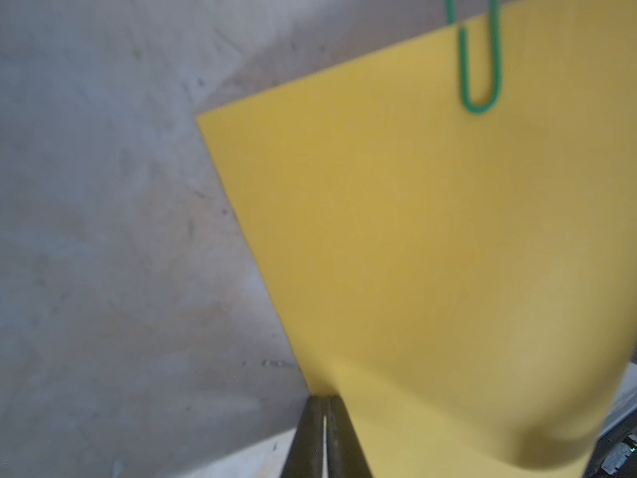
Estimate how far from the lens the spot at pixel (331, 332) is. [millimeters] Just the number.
84
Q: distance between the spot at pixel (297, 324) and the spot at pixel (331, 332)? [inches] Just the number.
0.5
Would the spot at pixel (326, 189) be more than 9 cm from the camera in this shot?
no
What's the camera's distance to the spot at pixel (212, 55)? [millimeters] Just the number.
50
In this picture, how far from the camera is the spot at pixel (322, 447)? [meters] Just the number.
0.070
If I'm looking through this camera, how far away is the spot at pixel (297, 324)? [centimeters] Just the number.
7.8
